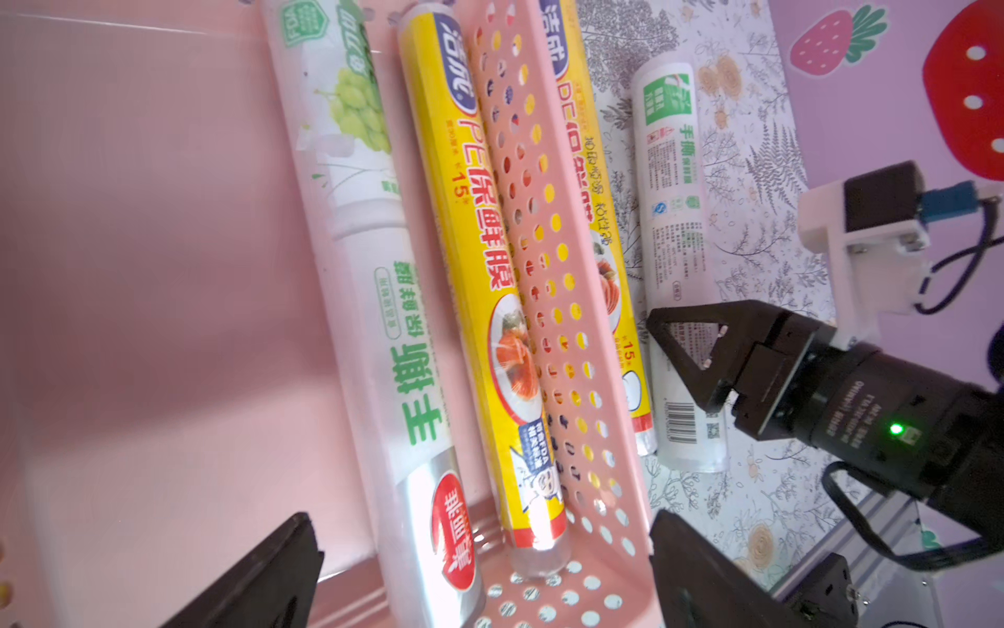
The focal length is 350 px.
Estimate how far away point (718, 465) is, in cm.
25.9
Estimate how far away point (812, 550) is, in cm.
35.4
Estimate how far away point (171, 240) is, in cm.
17.0
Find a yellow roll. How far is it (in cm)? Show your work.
Position in the image: (477, 260)
Edges: (450, 284), (514, 270)
Size in pixels = √((514 - 450)² + (284 - 270)²) = 66 px
Actual size ≈ 3.7 cm
Depth = focal length · actual size / size in pixels = 350 · 3.7 / 66 = 19.6 cm
